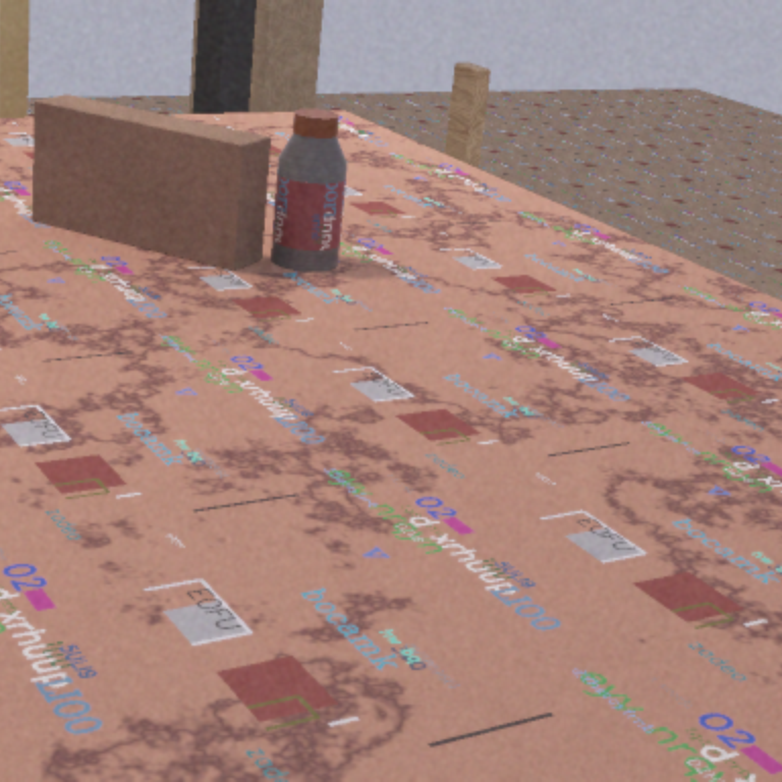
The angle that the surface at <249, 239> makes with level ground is 90 degrees.
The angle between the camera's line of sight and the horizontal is 21 degrees.
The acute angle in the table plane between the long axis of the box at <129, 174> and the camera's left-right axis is 27 degrees.
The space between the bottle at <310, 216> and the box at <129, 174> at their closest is 0.6 cm.
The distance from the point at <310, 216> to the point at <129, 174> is 12.6 cm.
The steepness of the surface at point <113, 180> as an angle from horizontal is 90 degrees.
